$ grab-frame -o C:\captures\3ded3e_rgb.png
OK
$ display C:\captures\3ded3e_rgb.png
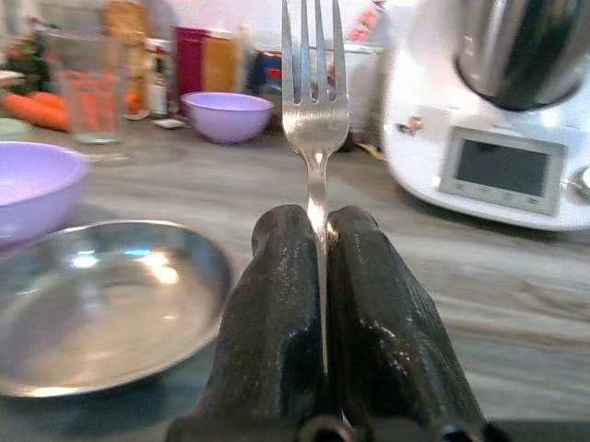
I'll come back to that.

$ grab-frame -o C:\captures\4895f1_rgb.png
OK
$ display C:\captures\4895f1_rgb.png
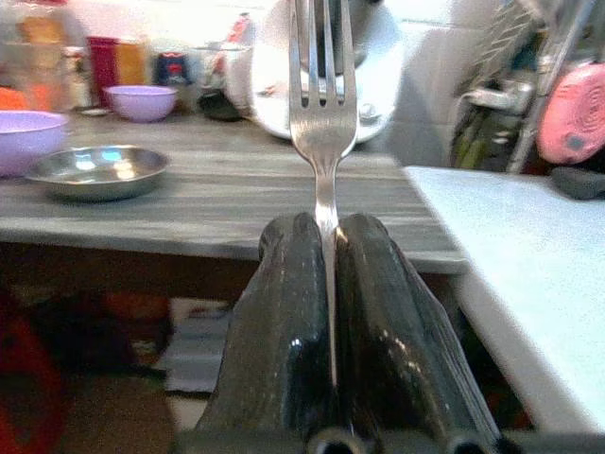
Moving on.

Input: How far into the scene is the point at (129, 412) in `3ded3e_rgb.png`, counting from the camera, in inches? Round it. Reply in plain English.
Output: Approximately 7 in.
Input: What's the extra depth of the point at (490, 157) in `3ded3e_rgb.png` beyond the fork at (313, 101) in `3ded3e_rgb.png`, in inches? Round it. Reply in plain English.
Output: It's 12 in deeper.
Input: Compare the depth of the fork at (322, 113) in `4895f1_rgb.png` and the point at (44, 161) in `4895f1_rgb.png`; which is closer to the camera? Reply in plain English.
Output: The fork at (322, 113) in `4895f1_rgb.png` is in front.
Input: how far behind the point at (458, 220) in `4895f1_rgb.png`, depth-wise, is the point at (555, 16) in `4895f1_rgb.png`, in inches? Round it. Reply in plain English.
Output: by 7 in
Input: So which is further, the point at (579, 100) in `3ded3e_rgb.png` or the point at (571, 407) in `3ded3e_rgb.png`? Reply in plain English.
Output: The more distant is the point at (579, 100) in `3ded3e_rgb.png`.
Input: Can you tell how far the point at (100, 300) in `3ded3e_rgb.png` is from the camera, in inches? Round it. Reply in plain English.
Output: That's 10 in.
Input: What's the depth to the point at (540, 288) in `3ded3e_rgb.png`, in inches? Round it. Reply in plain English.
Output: I'd say 13 in.
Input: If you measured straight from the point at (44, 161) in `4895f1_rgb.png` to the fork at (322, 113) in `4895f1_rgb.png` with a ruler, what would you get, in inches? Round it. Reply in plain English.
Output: Straight line: 18 in.
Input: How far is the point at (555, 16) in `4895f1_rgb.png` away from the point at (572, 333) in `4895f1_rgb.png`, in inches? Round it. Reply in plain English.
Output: The distance is about 23 in.
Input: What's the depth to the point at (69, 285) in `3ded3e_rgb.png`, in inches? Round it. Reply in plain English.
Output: Somewhere near 10 in.
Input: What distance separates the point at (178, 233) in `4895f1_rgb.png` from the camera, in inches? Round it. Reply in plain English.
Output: 15 in from the camera.
